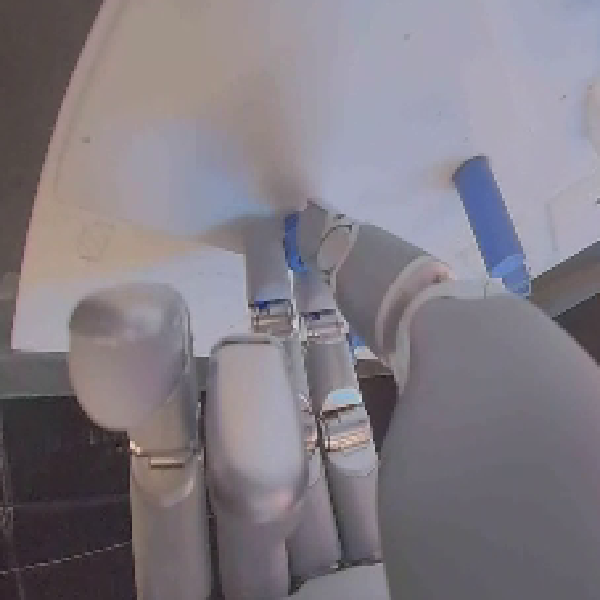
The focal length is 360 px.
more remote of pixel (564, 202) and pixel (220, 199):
pixel (564, 202)
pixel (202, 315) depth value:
20.8 centimetres
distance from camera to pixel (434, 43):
9.0 centimetres
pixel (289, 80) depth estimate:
9.1 centimetres
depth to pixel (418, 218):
16.4 centimetres
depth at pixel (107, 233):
13.7 centimetres
